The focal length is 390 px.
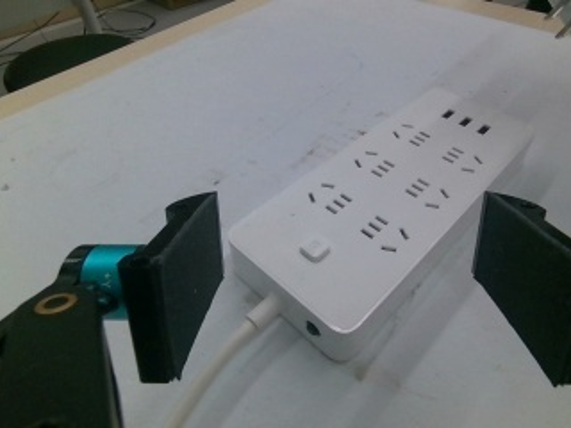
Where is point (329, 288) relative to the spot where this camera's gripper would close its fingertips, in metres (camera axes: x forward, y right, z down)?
(0.069, 0.003, 0.027)

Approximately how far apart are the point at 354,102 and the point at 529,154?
0.150m

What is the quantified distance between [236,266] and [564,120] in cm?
30.5

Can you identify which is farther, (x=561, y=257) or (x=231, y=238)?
(x=231, y=238)

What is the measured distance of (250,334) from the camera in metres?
0.185

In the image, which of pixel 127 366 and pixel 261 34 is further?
pixel 261 34

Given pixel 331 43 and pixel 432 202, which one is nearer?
pixel 432 202

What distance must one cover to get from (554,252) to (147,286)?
0.259 feet

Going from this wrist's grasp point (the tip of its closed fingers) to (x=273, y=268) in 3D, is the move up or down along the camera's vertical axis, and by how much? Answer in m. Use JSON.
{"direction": "down", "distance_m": 0.019}

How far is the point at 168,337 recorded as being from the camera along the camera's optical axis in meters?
0.077

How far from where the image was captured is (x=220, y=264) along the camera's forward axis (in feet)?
0.369

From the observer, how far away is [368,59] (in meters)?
0.403

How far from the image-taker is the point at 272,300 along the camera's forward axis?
19.1 cm

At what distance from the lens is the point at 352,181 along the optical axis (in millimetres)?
231

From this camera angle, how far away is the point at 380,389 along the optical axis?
0.579 ft

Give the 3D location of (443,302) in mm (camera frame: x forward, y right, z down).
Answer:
(204, 86, 48)

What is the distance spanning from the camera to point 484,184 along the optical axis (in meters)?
0.224

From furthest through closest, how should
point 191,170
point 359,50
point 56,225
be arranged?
point 359,50 > point 191,170 > point 56,225

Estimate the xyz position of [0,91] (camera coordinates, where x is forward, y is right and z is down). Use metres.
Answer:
(1.712, -1.193, -0.515)

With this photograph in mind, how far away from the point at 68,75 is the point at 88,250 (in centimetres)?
40.2

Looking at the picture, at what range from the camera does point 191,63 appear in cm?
40.9

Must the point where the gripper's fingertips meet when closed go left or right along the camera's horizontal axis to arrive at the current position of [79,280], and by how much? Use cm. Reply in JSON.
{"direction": "left", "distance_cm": 6.0}

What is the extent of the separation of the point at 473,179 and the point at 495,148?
0.038 m

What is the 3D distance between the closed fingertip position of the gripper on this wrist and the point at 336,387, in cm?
9.9

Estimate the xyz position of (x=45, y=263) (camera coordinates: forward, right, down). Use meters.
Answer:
(0.239, -0.142, 0.029)

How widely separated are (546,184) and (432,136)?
9.2 centimetres

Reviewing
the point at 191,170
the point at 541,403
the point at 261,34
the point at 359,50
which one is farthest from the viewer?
the point at 261,34
